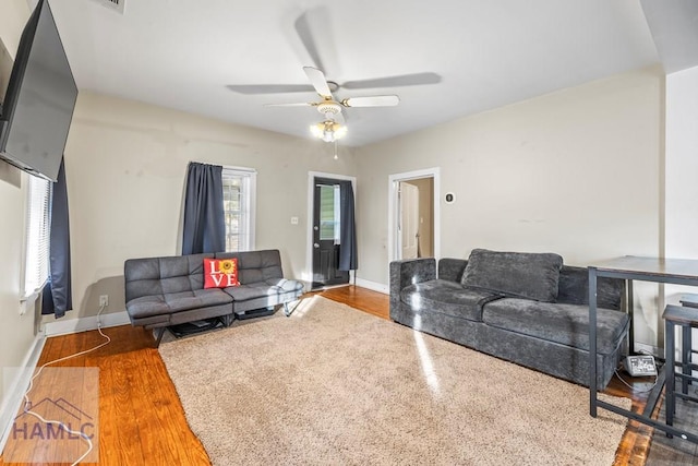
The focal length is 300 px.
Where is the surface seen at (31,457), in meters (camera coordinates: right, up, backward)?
(-1.66, -1.18, -1.58)

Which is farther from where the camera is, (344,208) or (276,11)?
(344,208)

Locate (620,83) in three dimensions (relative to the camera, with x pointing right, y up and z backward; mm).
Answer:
(2594, 1430, -2883)

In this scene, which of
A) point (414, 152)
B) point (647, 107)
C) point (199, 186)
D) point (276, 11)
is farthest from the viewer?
point (414, 152)

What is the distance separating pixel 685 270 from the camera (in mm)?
1742

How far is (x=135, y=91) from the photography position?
3.36 meters

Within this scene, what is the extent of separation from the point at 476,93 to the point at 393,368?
9.82 ft

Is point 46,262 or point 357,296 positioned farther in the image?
point 357,296

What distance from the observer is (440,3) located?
2.01 meters

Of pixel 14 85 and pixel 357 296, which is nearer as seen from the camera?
pixel 14 85

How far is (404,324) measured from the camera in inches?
141

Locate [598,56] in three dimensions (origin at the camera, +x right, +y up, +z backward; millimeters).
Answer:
(2160, 1532, -2611)

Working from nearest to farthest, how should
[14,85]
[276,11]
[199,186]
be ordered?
1. [14,85]
2. [276,11]
3. [199,186]

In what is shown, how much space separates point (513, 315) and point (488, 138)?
7.66 ft

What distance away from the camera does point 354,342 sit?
308 cm

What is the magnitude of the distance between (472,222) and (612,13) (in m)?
2.41

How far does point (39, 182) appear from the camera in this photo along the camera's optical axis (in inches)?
112

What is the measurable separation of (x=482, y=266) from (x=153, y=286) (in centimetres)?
372

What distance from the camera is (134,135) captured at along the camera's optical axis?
368cm

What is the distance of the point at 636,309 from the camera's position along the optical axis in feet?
9.18

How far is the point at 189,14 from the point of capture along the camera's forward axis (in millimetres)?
2139

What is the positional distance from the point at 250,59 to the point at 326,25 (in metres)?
0.85

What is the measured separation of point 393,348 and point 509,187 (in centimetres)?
241
